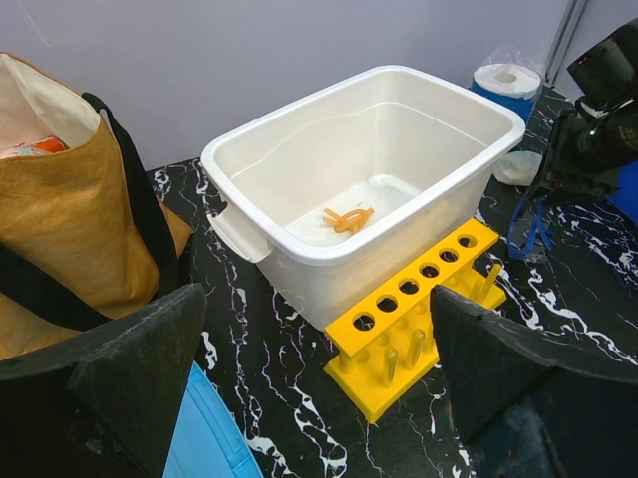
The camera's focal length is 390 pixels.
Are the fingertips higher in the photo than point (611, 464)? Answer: Yes.
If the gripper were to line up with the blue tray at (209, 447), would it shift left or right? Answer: Looks like left.
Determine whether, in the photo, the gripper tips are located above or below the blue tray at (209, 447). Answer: The gripper tips appear above the blue tray at (209, 447) in the photo.
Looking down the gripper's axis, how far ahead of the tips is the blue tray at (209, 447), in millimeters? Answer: Roughly 11 millimeters.
